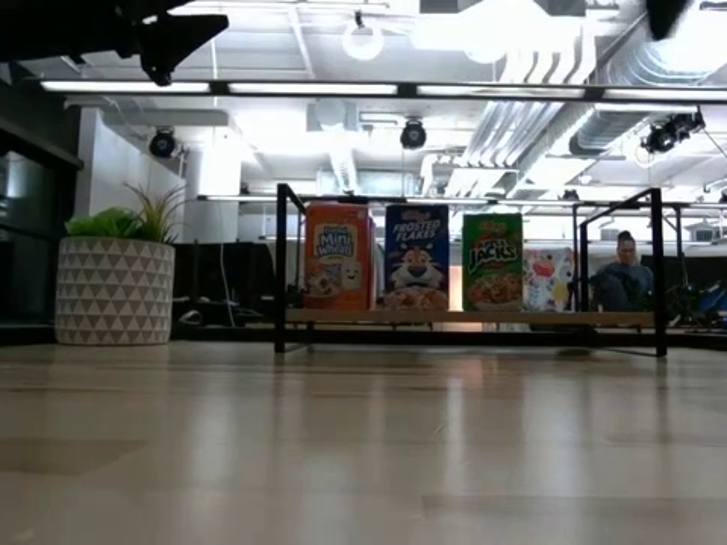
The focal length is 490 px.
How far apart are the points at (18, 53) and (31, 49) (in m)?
0.01
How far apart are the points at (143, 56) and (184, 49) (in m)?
0.05
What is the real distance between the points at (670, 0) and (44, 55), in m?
0.51
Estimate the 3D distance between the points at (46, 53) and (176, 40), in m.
0.11
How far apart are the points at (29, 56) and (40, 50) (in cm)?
1.6
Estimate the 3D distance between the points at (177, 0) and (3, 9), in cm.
14.4
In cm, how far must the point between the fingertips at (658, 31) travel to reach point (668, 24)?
0.7
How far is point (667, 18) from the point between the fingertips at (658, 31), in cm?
0.9
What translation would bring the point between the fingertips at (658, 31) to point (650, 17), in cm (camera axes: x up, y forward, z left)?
0.7, -0.3, 0.6
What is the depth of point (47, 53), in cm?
44.8
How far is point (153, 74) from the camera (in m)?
0.51
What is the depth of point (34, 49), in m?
0.44
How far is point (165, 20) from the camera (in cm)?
48.9
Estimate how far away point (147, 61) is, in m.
0.49
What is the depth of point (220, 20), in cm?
48.8
